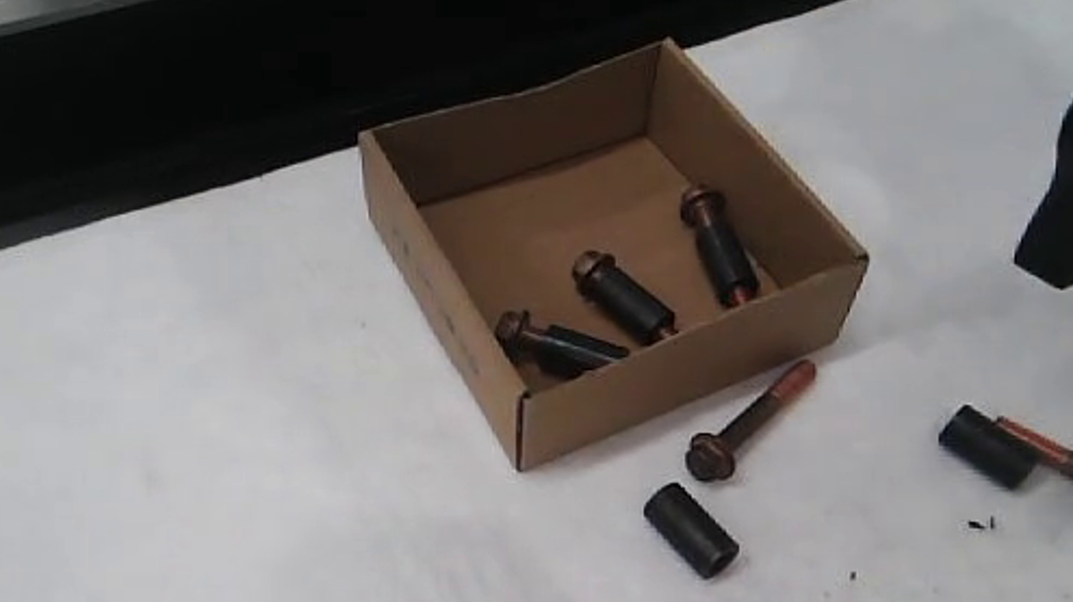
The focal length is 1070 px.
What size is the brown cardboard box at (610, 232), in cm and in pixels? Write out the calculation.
True size: about 15.6 cm
Endpoints: (426, 309), (782, 161)
Size in pixels = sqrt((782 - 426)^2 + (309 - 161)^2) = 386 px
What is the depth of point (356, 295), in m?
0.454
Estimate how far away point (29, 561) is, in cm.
38.1
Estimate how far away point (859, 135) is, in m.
0.519
